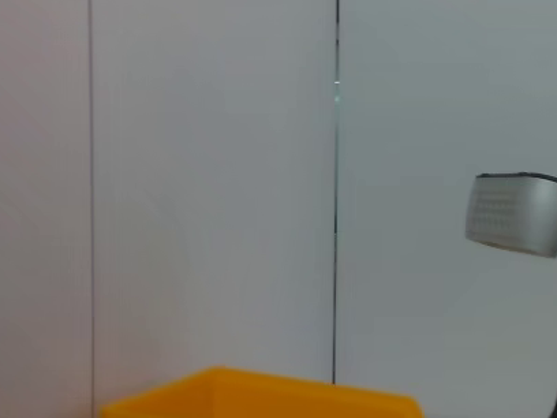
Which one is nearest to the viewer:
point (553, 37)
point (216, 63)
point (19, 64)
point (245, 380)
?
point (19, 64)

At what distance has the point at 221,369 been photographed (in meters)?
0.694

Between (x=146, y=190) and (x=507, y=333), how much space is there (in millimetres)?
446

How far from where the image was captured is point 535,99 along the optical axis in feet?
2.906

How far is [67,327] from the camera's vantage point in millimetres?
620

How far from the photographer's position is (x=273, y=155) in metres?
0.871

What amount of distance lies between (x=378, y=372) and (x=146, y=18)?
1.655 feet

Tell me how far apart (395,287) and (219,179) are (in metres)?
0.288

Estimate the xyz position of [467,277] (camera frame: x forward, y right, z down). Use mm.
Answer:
(925, 211, 77)

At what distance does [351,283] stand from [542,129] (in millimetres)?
281

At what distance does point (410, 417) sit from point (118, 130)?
315 mm

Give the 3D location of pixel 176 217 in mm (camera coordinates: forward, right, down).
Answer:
(730, -89, 8)

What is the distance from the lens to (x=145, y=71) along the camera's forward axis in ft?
2.264

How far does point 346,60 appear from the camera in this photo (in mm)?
980

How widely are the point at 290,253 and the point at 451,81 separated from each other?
264mm

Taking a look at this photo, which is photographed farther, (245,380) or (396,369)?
(396,369)

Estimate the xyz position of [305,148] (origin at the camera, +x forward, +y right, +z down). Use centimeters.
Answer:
(93.0, 3.0, -6.8)

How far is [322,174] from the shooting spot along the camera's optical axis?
0.967 m

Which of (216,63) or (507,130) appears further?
(507,130)

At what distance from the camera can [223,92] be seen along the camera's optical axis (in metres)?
0.789

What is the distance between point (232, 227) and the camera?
807 millimetres

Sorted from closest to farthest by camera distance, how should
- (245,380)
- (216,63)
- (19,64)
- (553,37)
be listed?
(19,64), (245,380), (216,63), (553,37)

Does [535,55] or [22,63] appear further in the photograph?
[535,55]
